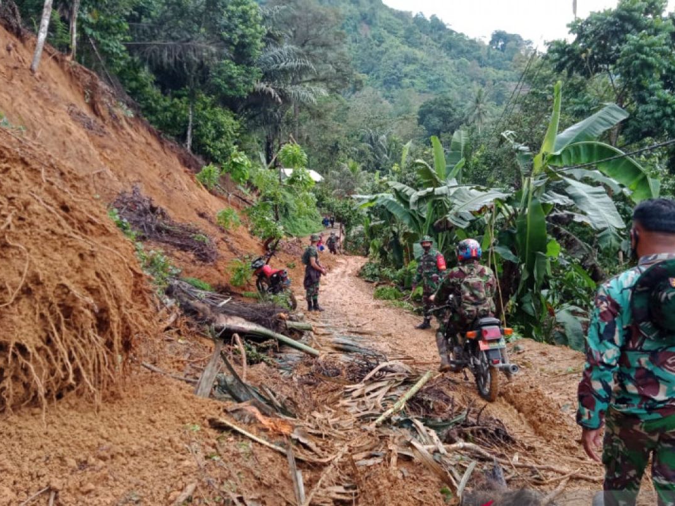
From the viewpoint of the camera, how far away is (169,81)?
22.2 metres

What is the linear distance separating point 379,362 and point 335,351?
84 centimetres

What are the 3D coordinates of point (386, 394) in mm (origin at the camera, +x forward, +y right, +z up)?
(4772, 484, -1384)

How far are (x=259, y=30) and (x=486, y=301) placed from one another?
1973 cm

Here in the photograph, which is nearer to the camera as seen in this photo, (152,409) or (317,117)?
(152,409)

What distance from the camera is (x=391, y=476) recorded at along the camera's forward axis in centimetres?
301

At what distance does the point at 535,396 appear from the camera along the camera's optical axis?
519 centimetres

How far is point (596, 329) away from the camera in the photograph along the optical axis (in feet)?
7.50

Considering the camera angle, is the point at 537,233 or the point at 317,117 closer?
the point at 537,233

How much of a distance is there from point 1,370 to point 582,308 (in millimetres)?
9058

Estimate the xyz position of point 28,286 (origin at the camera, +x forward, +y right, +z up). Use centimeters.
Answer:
(289, -180, -19)

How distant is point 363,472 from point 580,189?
20.5ft

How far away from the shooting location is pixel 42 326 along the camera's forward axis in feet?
9.54

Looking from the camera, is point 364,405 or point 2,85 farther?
point 2,85

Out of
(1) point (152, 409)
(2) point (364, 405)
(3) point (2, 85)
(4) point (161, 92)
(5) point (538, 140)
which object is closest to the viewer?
(1) point (152, 409)

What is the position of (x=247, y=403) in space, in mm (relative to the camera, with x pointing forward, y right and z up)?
(3477, -636, -1070)

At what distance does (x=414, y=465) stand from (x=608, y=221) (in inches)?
206

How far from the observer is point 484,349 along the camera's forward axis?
16.4 ft

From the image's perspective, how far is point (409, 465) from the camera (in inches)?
128

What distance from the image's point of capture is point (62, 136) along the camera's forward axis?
464 inches

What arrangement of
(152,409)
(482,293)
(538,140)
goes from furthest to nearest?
(538,140), (482,293), (152,409)

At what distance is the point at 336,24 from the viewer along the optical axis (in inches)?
1269

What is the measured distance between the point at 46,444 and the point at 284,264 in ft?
43.7
